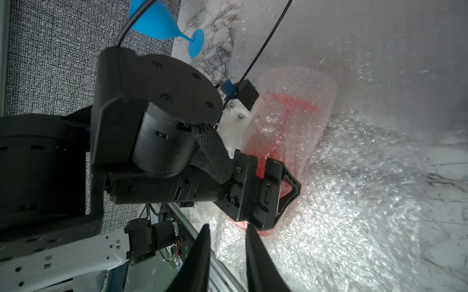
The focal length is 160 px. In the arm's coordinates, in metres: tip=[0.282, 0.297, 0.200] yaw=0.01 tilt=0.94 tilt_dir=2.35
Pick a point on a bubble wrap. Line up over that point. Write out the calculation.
Bubble wrap: pixel (345, 243)
Going straight down, the gripper lands at: (323, 197)
Gap right in the image ~ 0.021 m
Gap up in the image ~ -0.051 m
Image right, in the arm's axes = (cos(yaw), sin(yaw)) = (cos(0.01), sin(0.01)) = (1.000, 0.010)
Image up, in the arm's axes = (-sin(yaw), cos(yaw)) = (-0.010, 1.000)
Move = gap right * image right + gap up * image up = 0.021 * (1.000, 0.010) + (-0.051) * (-0.010, 1.000) = (0.022, -0.051) m
New position = tip + move = (0.282, 0.297) + (0.022, -0.051) = (0.304, 0.246) m
Length of the move = sqrt(0.022**2 + (-0.051)**2) = 0.056 m
Lined up to begin with (within 0.02 m)? 0.056 >= 0.02, so no
